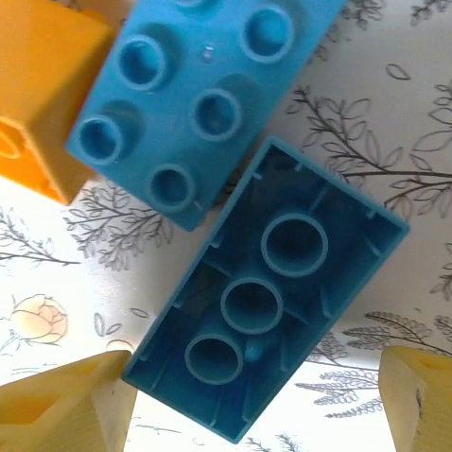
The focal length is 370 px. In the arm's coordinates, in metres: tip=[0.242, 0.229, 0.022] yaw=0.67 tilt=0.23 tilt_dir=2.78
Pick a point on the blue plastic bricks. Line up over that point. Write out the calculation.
Blue plastic bricks: at (260, 301)
Spot straight below the gripper: (258, 365)
Gap right in the image ~ 0.001 m
Gap up in the image ~ 0.021 m
Image right, in the arm's axes = (cos(yaw), sin(yaw)) = (cos(0.67), sin(0.67)) = (0.784, 0.621)
Image up, in the arm's axes = (-sin(yaw), cos(yaw)) = (-0.621, 0.784)
Move = gap right * image right + gap up * image up = 0.001 * (0.784, 0.621) + 0.021 * (-0.621, 0.784) = (-0.012, 0.017) m
Target = tip + move = (0.242, 0.229) + (-0.012, 0.017) = (0.230, 0.246) m
Length of the move = sqrt((-0.012)**2 + 0.017**2) = 0.021 m
Already lined up (within 0.02 m)? 0.021 >= 0.02, so no
